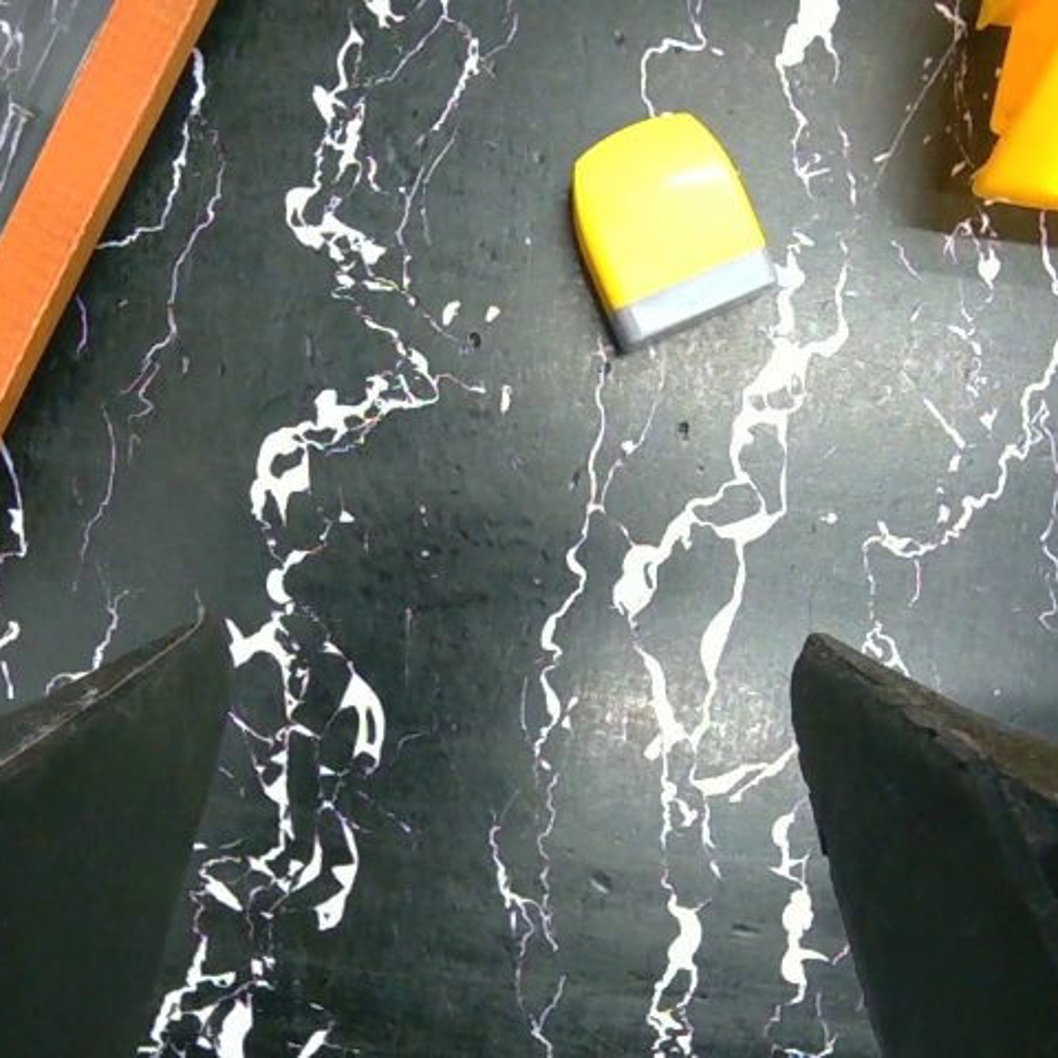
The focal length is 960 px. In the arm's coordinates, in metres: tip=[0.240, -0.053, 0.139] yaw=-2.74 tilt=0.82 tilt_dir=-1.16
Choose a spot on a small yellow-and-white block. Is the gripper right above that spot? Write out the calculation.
Small yellow-and-white block: pixel (671, 228)
Where the gripper would land: (515, 576)
Offset right in the picture ≈ 0.040 m
Offset up in the picture ≈ 0.092 m
Picture right, in the arm's axes = (cos(yaw), sin(yaw)) = (cos(-2.74), sin(-2.74)) = (-0.920, -0.391)
Picture up, in the arm's axes = (-sin(yaw), cos(yaw)) = (0.391, -0.920)
Move = offset right × picture right + offset up × picture up = 0.040 × (-0.920, -0.391) + 0.092 × (0.391, -0.920) = (-0.001, -0.100) m
Goal = tip + move = (0.240, -0.053) + (-0.001, -0.100) = (0.239, -0.153) m
Length of the move = √((-0.001)² + (-0.100)²) = 0.100 m
Lined up (within 0.02 m)? 0.100 ≥ 0.02, so no
